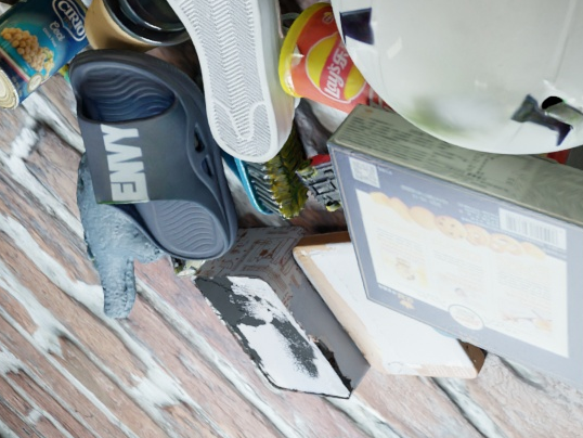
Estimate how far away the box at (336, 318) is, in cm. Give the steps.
Edge pixels: (182, 272), (484, 358)
Physical size across the view ~ 30.9 cm
Apparent size = sqrt((484 - 182)**2 + (358 - 272)**2) = 314 px
Focal length ~ 990 px
Depth = focal length * physical size / apparent size = 990 * 30.9 / 314 = 97.4 cm
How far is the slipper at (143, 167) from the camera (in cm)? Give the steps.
Edge pixels: (124, 50), (179, 258)
Physical size across the view ~ 18.6 cm
Apparent size = sqrt((179 - 124)**2 + (258 - 50)**2) = 215 px
Depth = focal length * physical size / apparent size = 990 * 18.6 / 215 = 85.6 cm
